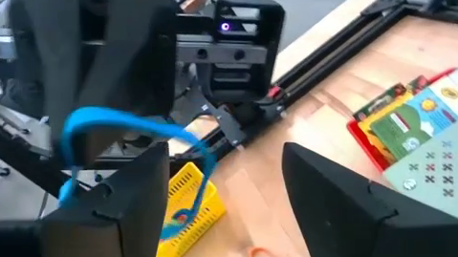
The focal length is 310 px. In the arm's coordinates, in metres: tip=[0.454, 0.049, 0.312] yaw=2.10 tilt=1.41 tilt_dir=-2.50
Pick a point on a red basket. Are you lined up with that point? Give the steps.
Red basket: at (372, 153)
Spot straight below the gripper: below the image
Error right in the image ≈ 0.056 m
Error up in the image ≈ 0.208 m
Image right, in the arm's axes = (cos(yaw), sin(yaw)) = (cos(2.10), sin(2.10)) = (-0.505, 0.863)
Image up, in the arm's axes = (-sin(yaw), cos(yaw)) = (-0.863, -0.505)
Move = error right × image right + error up × image up = 0.056 × (-0.505, 0.863) + 0.208 × (-0.863, -0.505) = (-0.208, -0.057) m
Goal = tip + move = (0.454, 0.049) + (-0.208, -0.057) = (0.246, -0.008) m
Distance to move = √((-0.208)² + (-0.057)²) = 0.216 m
Lined up (within 0.02 m)? 0.216 ≥ 0.02, so no
